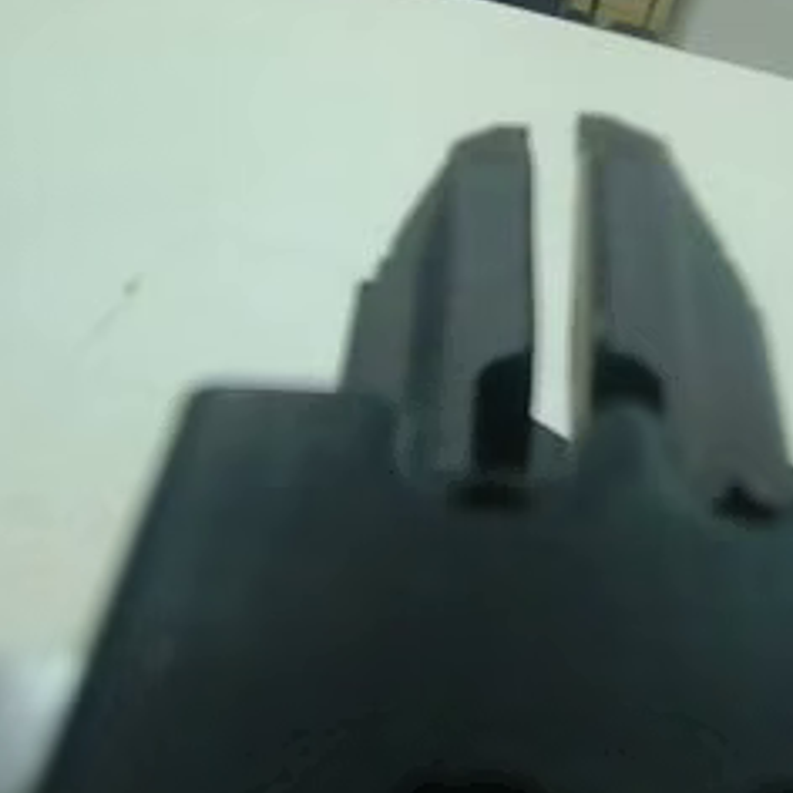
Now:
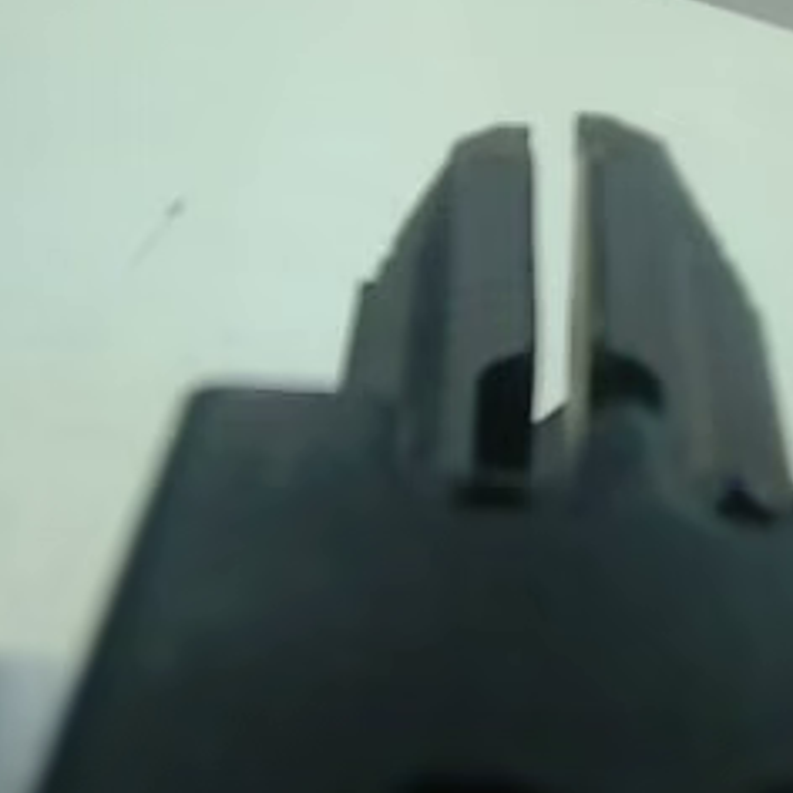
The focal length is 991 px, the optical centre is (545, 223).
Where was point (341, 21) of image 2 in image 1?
[305, 92]
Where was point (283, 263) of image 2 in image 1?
[239, 332]
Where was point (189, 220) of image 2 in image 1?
[151, 296]
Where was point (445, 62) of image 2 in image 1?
[406, 125]
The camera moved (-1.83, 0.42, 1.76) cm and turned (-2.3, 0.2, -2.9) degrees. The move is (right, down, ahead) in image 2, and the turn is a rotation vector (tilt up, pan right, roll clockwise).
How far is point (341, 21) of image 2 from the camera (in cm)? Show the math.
In image 1: (305, 92)
Lens distortion: small
Corrected for the turn = (305, 92) rotated by (2.3, -0.2, 2.9) degrees = (308, 39)
Shift in x = 308 - 341 = -33 px
Pixels from centre = 308 - 545 = -237 px
Depth = (focal length × move right - pixels from centre × move ahead) / shift = (991 × (-1.83) - (-237) × 1.76) / (-33) = (-1813.53 - (-417.12)) / (-33) = -1396.41 / (-33) = 42.3 cm
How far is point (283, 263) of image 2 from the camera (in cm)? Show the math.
In image 1: (239, 332)
Lens distortion: small
Corrected for the turn = (239, 332) rotated by (2.3, -0.2, 2.9) degrees = (232, 276)
Shift in x = 232 - 283 = -51 px
Pixels from centre = 232 - 545 = -313 px
Depth = (focal length × move right - pixels from centre × move ahead) / shift = (991 × (-1.83) - (-313) × 1.76) / (-51) = (-1813.53 - (-550.88)) / (-51) = -1262.65 / (-51) = 24.8 cm
